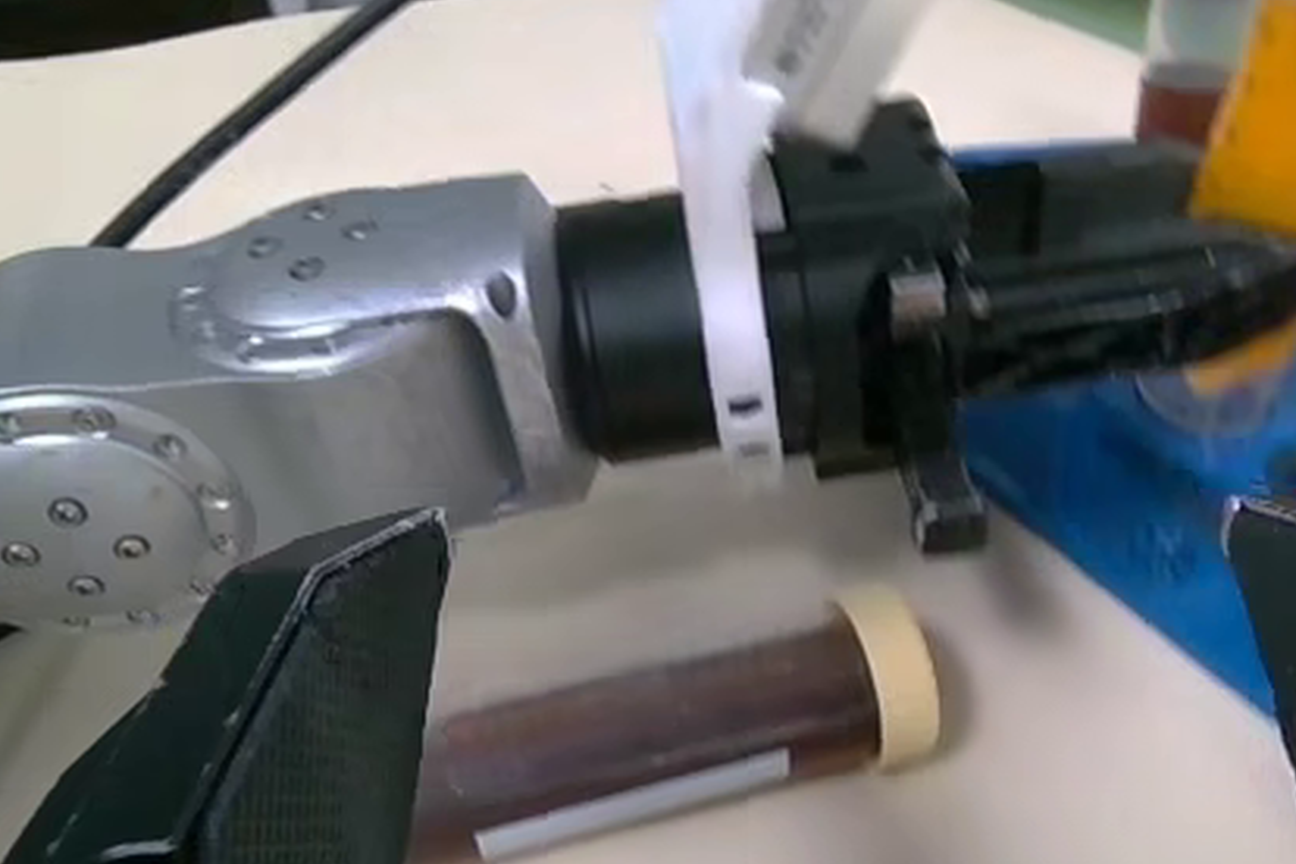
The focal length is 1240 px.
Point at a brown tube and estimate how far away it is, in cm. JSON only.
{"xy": [605, 756], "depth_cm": 20.5}
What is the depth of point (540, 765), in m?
0.202
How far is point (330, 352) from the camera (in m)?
0.184
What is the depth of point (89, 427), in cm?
18.0
